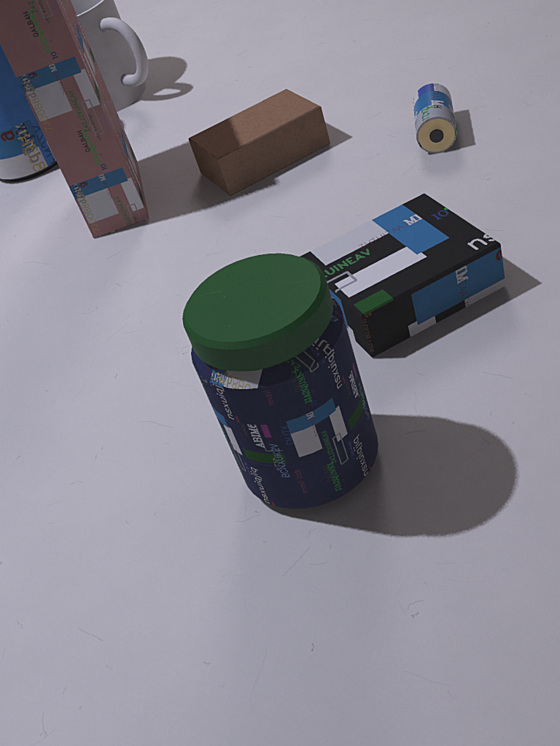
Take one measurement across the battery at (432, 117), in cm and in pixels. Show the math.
Actual span ~ 2.5 cm
Opposite edges: (415, 119), (454, 116)
Span in pixels = sqrt((454 - 415)**2 + (119 - 116)**2) = 39 px
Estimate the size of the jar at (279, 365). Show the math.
Actual span ~ 11.0 cm
Opposite edges: (234, 262), (338, 498)
Span in pixels = sqrt((338 - 234)**2 + (498 - 262)**2) = 258 px
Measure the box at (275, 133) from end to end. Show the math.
Actual span ~ 9.7 cm
Opposite edges: (200, 171), (321, 110)
Span in pixels = sqrt((321 - 200)**2 + (171 - 110)**2) = 136 px
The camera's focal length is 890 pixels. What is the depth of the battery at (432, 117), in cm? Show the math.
Distance from the camera = focal length * actual span / span in pixels = 890 * 2.5 / 39 = 57.1 cm
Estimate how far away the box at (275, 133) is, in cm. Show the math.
Distance from the camera = focal length * actual span / span in pixels = 890 * 9.7 / 136 = 63.5 cm
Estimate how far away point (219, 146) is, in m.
0.61
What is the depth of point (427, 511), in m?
0.37
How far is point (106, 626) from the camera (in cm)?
37.2
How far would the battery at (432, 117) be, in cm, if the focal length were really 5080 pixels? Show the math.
Distance from the camera = focal length * actual span / span in pixels = 5080 * 2.5 / 39 = 325.6 cm
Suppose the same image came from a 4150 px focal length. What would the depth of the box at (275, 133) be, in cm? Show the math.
Distance from the camera = focal length * actual span / span in pixels = 4150 * 9.7 / 136 = 296.0 cm
